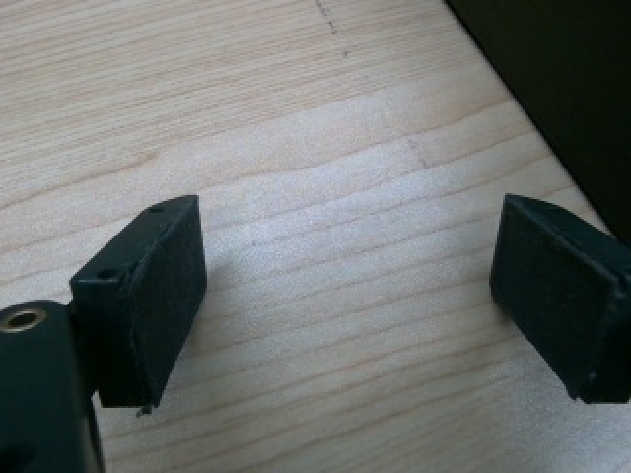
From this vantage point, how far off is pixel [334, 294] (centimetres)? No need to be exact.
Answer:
10 centimetres
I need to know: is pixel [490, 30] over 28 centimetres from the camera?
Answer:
no
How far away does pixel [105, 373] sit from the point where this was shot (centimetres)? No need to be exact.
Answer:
7 centimetres
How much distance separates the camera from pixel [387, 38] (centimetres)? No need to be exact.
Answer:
14 centimetres
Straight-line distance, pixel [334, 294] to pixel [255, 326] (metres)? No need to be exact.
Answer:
0.02 metres
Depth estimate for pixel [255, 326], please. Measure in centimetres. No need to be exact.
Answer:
10 centimetres
